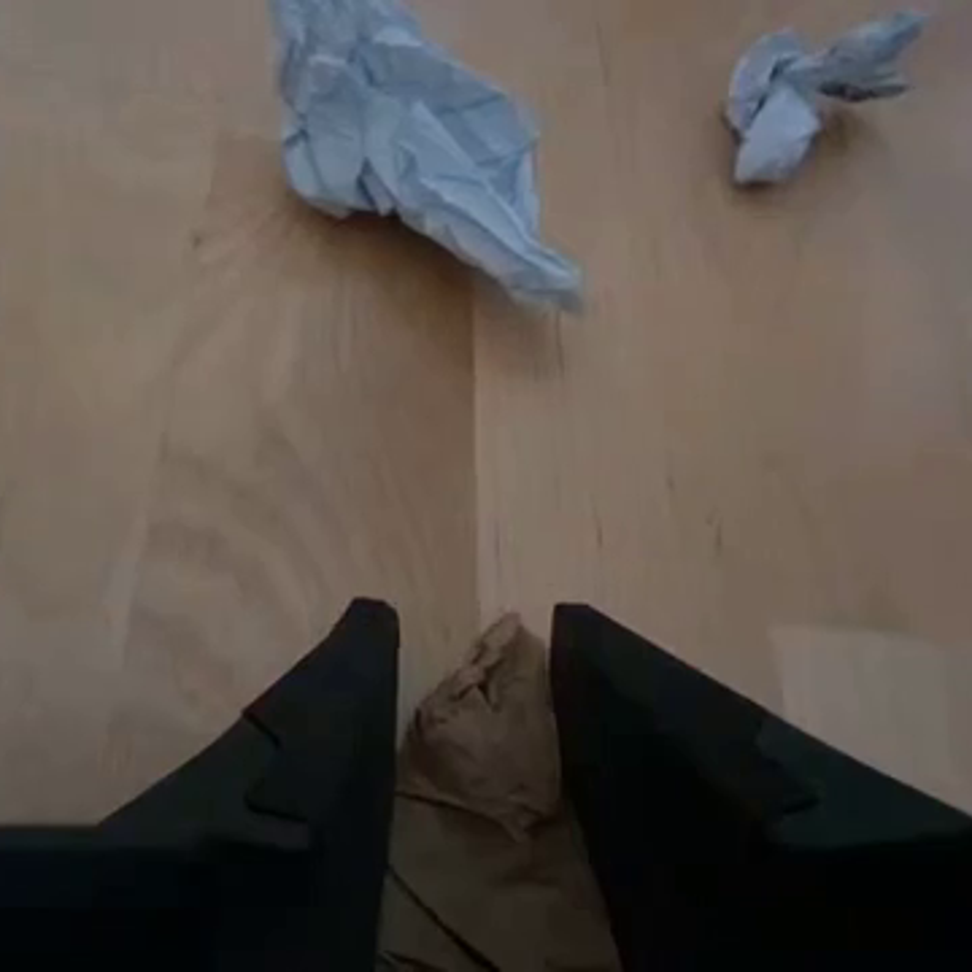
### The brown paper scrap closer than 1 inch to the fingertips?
yes

